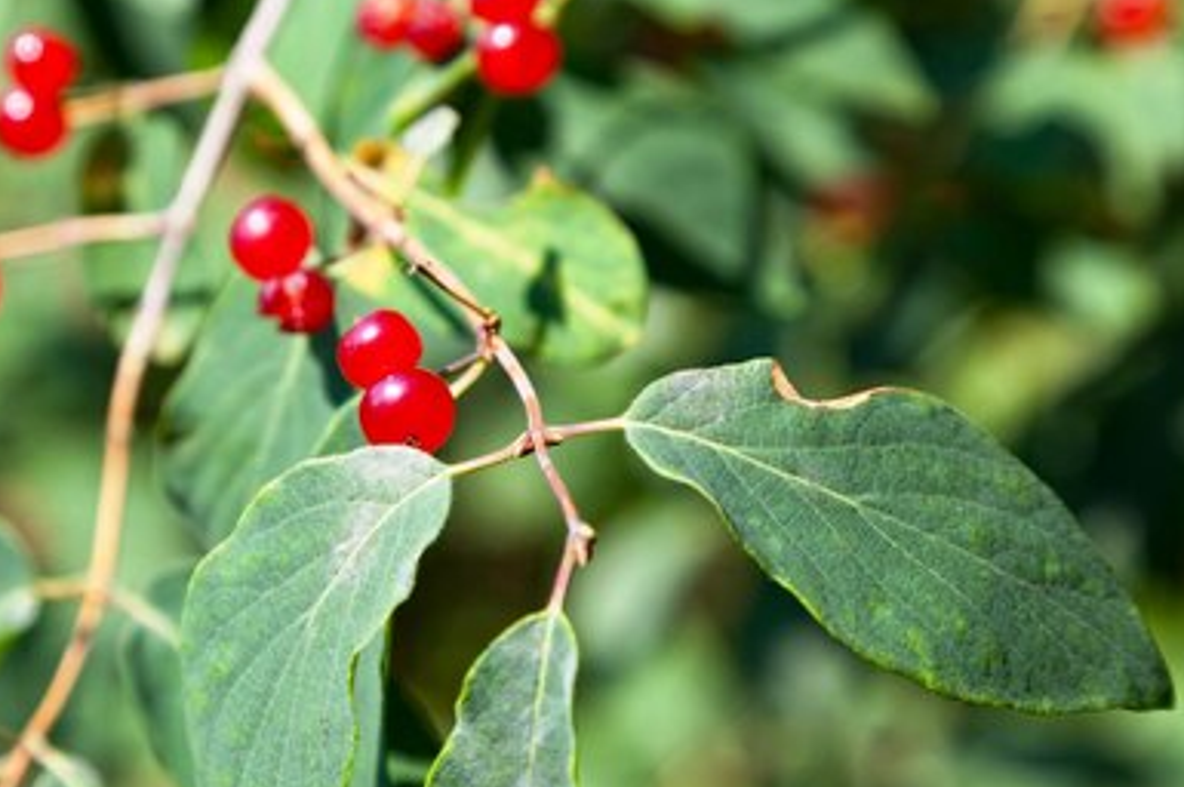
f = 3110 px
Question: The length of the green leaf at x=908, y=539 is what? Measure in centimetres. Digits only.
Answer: 4.8

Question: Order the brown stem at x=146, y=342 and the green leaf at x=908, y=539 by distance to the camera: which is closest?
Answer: green leaf

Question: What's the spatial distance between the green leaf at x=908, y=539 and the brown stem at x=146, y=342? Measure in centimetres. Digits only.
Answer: 8.7

